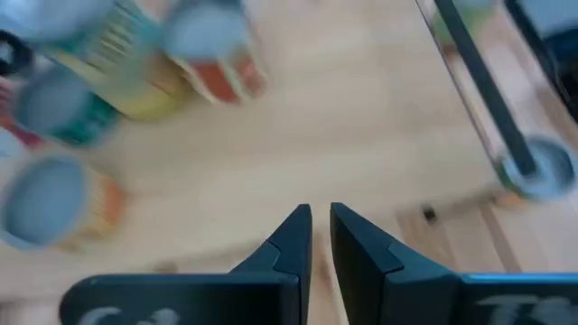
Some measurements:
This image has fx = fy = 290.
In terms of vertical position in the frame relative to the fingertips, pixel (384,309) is further down.
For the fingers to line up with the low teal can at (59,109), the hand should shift 19 centimetres to the left.
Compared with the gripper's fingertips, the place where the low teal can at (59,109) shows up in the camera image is higher.
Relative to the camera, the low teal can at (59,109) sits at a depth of 22 centimetres.
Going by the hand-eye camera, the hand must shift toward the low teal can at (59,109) up.
